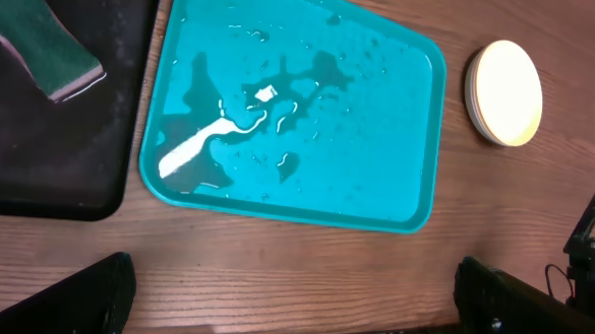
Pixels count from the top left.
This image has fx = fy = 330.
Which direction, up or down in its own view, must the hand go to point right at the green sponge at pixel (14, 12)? Up
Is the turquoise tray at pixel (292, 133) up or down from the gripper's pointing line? Down
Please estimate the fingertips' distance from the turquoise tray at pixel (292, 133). 0.333 m
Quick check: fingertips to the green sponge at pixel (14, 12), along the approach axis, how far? 0.238 m
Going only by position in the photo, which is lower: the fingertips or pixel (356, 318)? Pixel (356, 318)
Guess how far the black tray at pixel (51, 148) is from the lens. 0.315 m
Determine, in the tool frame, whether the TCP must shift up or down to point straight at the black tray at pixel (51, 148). Down
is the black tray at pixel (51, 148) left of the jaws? Yes
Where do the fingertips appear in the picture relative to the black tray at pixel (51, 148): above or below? Below
